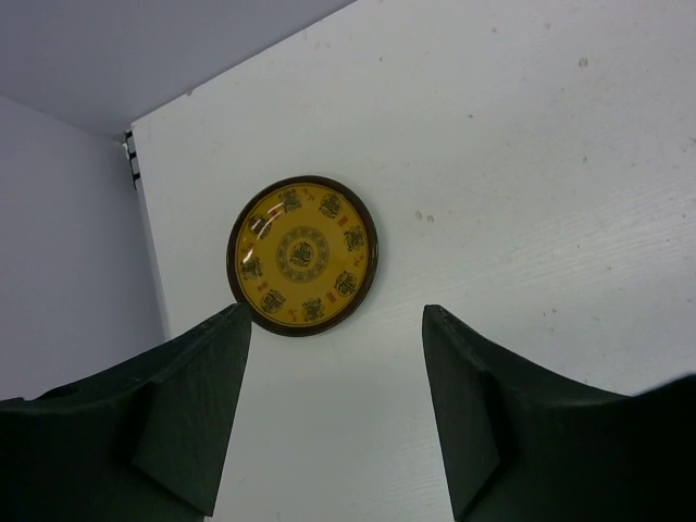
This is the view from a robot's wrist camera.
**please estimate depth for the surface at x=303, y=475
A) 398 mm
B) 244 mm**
A

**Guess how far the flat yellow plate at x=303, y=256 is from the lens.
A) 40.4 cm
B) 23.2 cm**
A

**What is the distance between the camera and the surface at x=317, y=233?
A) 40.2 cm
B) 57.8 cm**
A

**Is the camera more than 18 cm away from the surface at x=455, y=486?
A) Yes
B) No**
B

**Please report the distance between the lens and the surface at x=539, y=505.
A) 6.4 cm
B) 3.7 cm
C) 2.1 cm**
A

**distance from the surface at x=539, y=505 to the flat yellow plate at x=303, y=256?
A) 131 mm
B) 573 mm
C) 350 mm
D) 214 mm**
C

